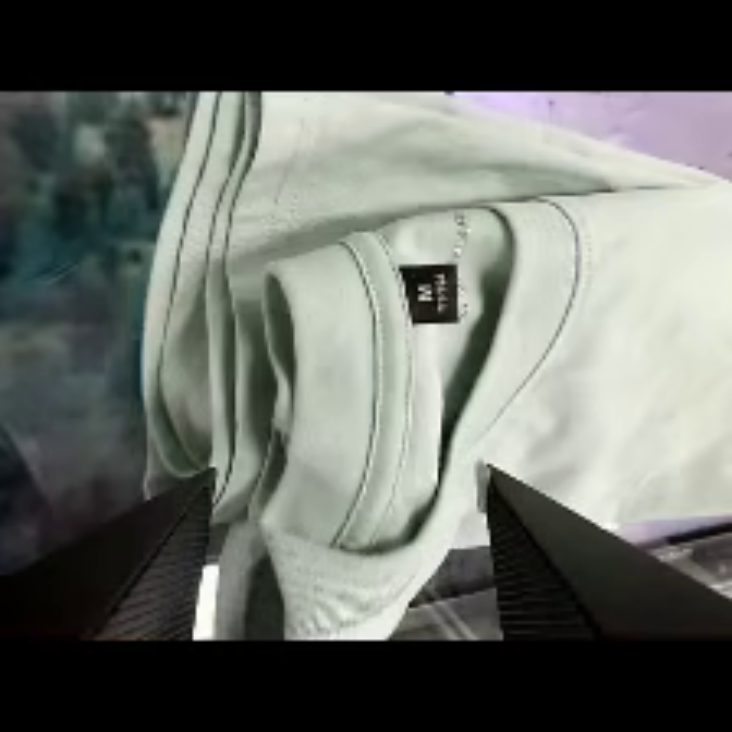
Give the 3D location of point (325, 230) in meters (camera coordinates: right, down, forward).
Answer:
(-0.005, -0.050, 0.262)

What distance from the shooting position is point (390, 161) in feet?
0.855

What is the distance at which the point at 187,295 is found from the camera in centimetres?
24.9

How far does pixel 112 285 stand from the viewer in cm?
23.8

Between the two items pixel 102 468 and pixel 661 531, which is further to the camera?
pixel 661 531

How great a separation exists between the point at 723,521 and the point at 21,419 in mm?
366

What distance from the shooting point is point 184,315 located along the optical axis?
251mm

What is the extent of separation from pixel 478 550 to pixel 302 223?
0.175 meters

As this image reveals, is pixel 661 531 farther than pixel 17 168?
Yes

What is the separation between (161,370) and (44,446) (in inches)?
1.72

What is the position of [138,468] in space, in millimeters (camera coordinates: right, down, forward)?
(-69, 31, 266)

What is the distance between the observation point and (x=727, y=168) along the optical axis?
0.326m

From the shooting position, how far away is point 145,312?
0.245m

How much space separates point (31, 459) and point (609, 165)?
0.760 ft

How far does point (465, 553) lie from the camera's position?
1.145 ft

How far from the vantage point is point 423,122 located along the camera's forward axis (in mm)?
253

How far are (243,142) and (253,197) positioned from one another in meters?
0.018

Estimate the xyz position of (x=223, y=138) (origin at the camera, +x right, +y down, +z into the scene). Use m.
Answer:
(-0.035, -0.072, 0.234)

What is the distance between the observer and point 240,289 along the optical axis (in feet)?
0.818

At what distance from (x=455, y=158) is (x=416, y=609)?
19.7cm
